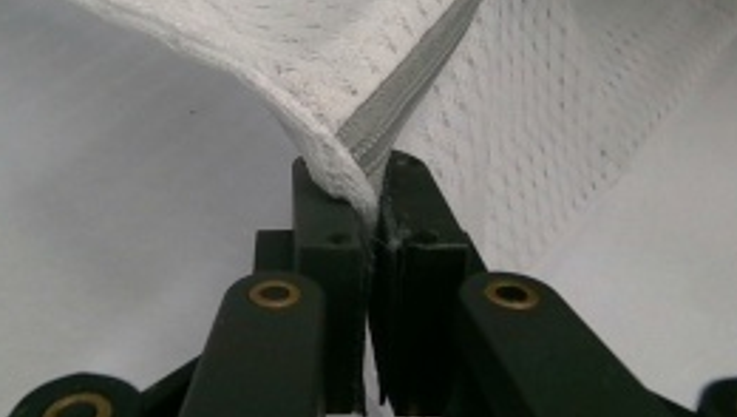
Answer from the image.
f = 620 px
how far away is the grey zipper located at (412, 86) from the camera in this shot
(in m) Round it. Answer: 0.13
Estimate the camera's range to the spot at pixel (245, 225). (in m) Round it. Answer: 0.14
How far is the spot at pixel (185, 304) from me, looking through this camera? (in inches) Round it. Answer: 5
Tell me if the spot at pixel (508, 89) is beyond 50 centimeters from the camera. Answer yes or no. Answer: no
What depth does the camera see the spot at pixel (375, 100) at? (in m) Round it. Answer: 0.11
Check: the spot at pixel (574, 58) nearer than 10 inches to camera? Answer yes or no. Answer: yes
